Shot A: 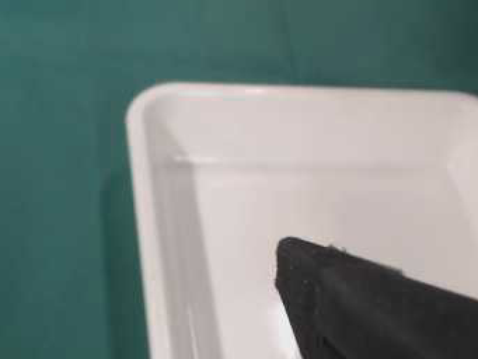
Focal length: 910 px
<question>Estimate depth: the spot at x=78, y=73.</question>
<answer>54.9 centimeters.</answer>
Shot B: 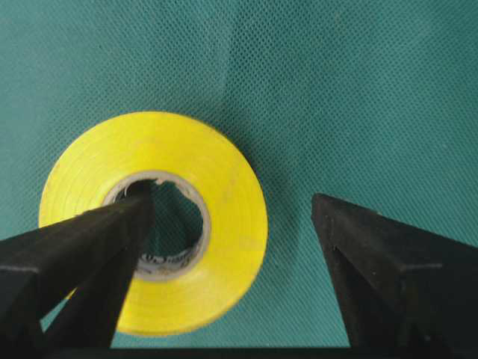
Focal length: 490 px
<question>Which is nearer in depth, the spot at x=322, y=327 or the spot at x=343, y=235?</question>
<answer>The spot at x=343, y=235.</answer>
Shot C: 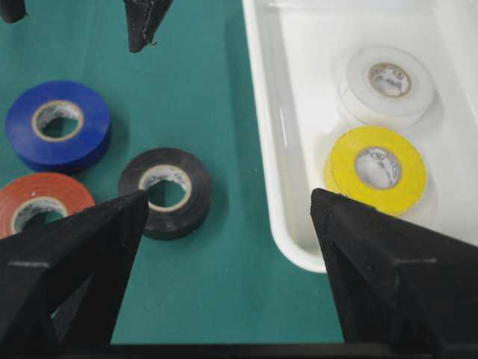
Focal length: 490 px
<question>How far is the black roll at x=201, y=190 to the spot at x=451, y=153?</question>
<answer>21.0 centimeters.</answer>
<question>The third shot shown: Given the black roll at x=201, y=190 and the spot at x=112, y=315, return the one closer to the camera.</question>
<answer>The spot at x=112, y=315.</answer>
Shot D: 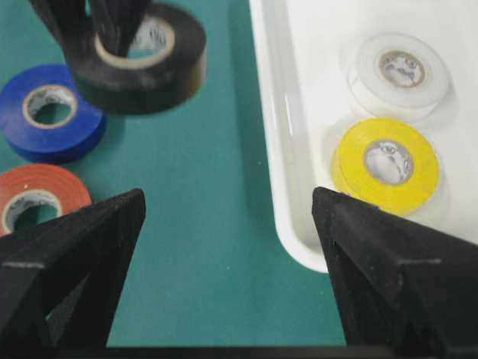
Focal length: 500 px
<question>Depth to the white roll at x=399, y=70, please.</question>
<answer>39.8 centimeters.</answer>
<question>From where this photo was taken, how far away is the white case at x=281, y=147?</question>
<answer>32.9 centimeters.</answer>
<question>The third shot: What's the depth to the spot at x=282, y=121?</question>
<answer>39.1 centimeters.</answer>
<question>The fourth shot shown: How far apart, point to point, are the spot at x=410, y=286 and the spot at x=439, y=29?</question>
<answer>41.4 centimeters.</answer>
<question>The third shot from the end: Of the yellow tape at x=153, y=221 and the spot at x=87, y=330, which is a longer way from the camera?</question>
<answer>The yellow tape at x=153, y=221.</answer>
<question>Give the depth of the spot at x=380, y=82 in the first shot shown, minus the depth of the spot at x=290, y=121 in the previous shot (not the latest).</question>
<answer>20.7 centimeters.</answer>
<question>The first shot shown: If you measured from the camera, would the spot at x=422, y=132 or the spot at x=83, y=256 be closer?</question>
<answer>The spot at x=83, y=256.</answer>
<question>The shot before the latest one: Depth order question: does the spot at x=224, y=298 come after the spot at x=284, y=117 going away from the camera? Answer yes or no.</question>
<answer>No.</answer>
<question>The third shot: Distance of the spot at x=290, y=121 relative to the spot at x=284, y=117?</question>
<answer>0.5 centimeters.</answer>
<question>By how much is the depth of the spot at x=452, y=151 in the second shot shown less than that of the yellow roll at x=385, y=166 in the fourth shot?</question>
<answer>18.9 centimeters.</answer>
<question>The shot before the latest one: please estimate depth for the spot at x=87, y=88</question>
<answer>36.9 centimeters.</answer>
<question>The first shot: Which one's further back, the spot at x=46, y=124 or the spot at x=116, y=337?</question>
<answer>The spot at x=46, y=124.</answer>
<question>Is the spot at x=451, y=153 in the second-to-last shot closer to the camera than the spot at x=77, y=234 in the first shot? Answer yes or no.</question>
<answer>Yes.</answer>
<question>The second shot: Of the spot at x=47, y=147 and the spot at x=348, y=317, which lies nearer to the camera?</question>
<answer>The spot at x=348, y=317.</answer>
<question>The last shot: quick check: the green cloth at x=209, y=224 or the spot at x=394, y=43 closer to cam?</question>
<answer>The green cloth at x=209, y=224.</answer>
